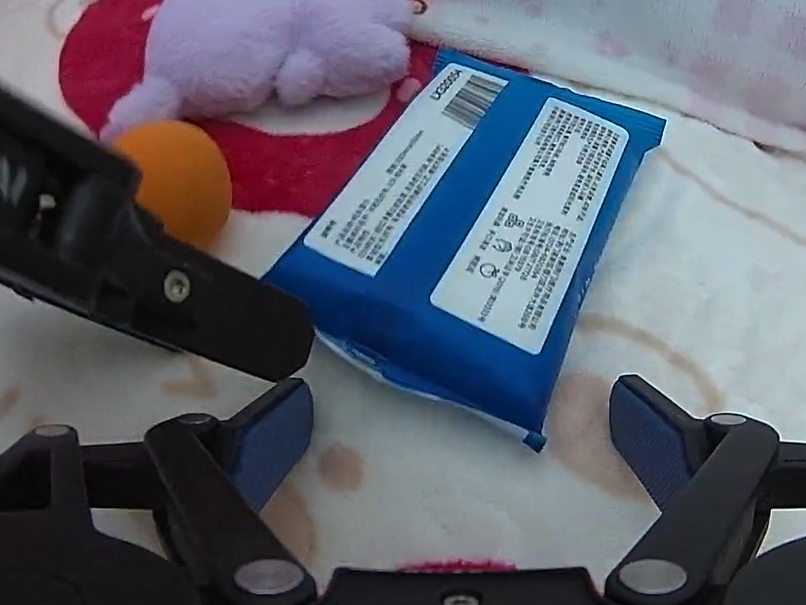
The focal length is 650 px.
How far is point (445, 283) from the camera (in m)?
0.16
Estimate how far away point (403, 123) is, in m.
0.19
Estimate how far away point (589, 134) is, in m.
0.20
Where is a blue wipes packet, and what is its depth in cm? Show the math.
Location: (447, 270)
Endpoints: (345, 185), (589, 280)
Apparent span = sqrt((589 - 345)^2 + (280 - 185)^2) = 262 px
Physical span: about 7.1 cm
Distance = focal length * physical span / apparent span = 650 * 7.1 / 262 = 17.6 cm
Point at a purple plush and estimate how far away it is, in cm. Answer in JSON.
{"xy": [235, 41], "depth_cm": 20.9}
